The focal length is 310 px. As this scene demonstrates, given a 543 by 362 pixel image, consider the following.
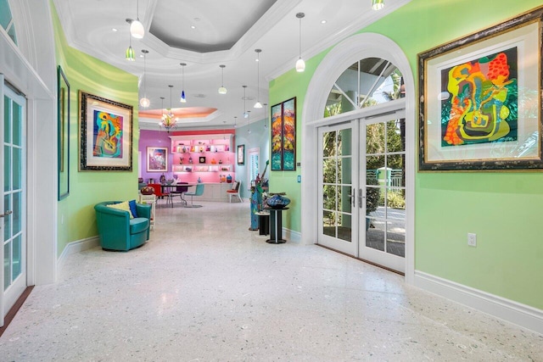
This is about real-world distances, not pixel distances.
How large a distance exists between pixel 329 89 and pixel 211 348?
167 inches

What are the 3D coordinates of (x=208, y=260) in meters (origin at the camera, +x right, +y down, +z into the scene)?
(-0.92, 1.17, 4.50)

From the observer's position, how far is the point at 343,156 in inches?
194

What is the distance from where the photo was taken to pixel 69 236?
4832mm

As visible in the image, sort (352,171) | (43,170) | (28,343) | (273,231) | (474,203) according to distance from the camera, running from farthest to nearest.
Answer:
(273,231) > (352,171) > (43,170) > (474,203) > (28,343)

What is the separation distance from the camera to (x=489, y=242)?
2.82 meters

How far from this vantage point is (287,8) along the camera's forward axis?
13.1ft

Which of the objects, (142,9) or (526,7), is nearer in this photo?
(526,7)

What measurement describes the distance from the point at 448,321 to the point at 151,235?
17.6ft

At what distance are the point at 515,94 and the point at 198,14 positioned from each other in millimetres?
4181

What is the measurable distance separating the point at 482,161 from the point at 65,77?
201 inches

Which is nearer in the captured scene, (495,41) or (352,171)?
(495,41)

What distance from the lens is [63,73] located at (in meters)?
3.99

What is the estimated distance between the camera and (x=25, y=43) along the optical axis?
10.5ft

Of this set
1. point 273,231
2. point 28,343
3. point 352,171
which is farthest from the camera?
point 273,231

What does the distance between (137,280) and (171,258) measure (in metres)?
0.95

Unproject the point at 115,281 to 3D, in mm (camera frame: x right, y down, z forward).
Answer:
(-1856, 1193, 3664)

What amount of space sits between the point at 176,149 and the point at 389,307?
12.7 m

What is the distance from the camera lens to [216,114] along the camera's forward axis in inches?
457

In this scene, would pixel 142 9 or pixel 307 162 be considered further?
pixel 307 162

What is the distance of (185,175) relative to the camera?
46.4 ft

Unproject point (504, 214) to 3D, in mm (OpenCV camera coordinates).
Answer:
(2050, 291, 2705)

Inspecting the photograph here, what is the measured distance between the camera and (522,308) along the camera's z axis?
2596mm
